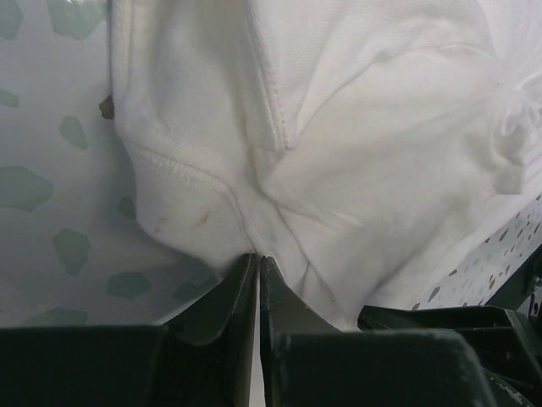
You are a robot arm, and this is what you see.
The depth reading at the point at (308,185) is 14 cm.
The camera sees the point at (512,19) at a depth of 18 cm.
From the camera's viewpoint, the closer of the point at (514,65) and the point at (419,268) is the point at (514,65).
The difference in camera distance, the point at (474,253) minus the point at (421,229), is 12 cm.
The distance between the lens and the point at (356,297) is 20 cm.
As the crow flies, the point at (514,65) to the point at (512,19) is 3 cm.
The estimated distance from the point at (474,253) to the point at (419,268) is 14 cm.
